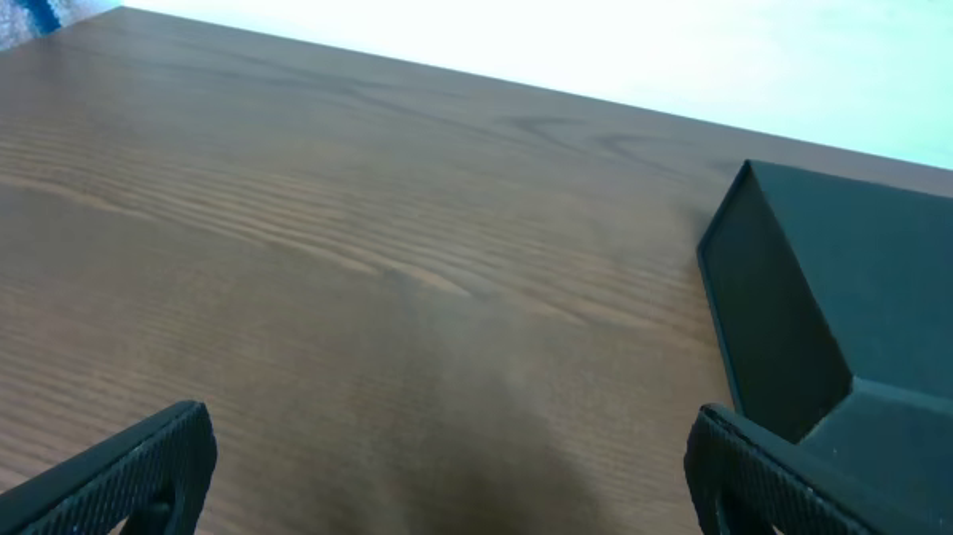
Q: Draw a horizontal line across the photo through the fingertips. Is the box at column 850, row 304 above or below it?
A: In the photo, the box at column 850, row 304 is above the fingertips.
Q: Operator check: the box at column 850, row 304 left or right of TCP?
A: Right, as far as I can tell.
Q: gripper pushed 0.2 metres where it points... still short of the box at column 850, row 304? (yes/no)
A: No.
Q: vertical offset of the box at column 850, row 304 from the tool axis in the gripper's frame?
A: Go 0.055 metres down.
